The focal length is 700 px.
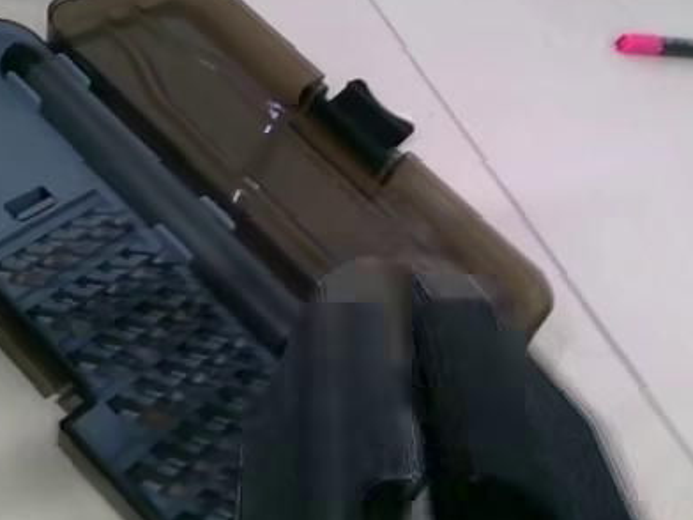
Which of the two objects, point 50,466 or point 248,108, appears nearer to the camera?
point 50,466

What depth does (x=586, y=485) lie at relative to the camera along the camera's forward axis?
0.062 metres

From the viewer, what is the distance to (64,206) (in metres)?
0.203

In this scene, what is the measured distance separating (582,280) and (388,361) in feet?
0.866

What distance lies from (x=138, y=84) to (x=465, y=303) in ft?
0.663

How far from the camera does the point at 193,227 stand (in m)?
0.216

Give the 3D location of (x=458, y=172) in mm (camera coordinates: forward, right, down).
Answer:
(319, 51, -39)

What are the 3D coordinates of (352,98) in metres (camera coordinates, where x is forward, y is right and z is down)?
(0.280, 0.003, -0.065)

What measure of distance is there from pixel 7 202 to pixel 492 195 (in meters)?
0.206

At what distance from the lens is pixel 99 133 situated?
21.6 cm

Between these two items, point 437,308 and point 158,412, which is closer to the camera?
point 437,308

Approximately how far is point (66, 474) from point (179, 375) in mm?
39

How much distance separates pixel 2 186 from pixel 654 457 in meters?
0.253

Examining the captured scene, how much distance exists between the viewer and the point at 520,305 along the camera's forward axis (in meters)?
0.269

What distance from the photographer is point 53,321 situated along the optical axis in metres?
0.183

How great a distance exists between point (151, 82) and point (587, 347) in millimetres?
202

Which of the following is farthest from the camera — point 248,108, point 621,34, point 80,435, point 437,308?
point 621,34

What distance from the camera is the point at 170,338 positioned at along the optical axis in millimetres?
196

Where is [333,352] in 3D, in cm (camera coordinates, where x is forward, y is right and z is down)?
(6.9, -0.1, 0.9)

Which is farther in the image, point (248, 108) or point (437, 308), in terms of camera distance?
point (248, 108)

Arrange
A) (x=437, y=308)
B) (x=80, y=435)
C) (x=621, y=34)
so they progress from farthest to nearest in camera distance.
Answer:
1. (x=621, y=34)
2. (x=80, y=435)
3. (x=437, y=308)

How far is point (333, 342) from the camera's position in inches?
2.78

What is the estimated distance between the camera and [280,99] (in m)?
0.274
